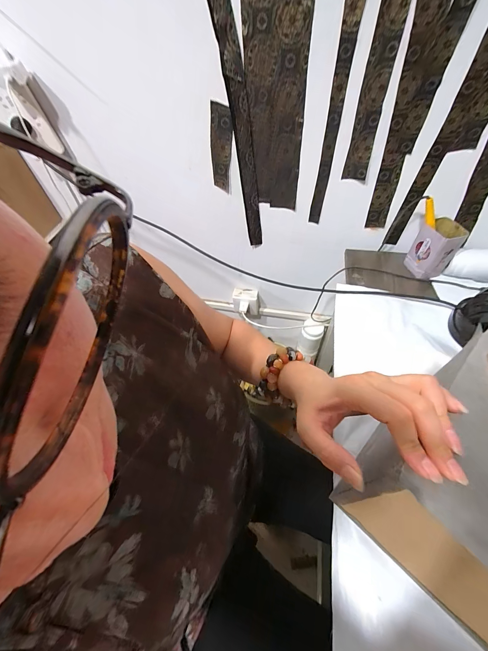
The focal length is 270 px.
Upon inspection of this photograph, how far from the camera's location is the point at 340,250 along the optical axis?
735 mm

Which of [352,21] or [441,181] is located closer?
[352,21]

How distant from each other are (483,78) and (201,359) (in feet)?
2.06

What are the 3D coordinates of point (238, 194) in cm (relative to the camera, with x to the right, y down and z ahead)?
(-1.4, -33.0, 68.7)

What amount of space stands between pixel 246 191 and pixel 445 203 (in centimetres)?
44.8

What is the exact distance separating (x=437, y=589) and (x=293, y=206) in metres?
0.72

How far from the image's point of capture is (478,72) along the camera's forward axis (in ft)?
1.42

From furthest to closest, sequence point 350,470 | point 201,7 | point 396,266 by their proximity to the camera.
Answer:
1. point 396,266
2. point 201,7
3. point 350,470

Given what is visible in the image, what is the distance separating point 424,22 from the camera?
40.5 centimetres

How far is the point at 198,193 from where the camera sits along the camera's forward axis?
2.385 ft

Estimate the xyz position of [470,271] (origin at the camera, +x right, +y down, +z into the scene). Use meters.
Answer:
(0.516, -0.123, 0.621)

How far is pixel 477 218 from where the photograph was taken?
614mm

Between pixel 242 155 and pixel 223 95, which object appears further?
pixel 242 155

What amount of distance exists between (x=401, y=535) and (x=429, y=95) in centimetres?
68.8

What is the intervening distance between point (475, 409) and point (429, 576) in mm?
270

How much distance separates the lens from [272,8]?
43.5cm

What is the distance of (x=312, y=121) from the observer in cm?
100.6

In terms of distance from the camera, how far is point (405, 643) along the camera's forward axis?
0.32m

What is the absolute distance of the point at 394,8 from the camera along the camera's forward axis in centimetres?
40.5

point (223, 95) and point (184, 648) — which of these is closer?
point (184, 648)

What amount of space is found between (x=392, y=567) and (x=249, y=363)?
323 millimetres

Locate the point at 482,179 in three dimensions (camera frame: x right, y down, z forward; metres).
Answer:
(0.481, -0.295, 0.551)

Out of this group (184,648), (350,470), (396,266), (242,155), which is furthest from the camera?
(396,266)
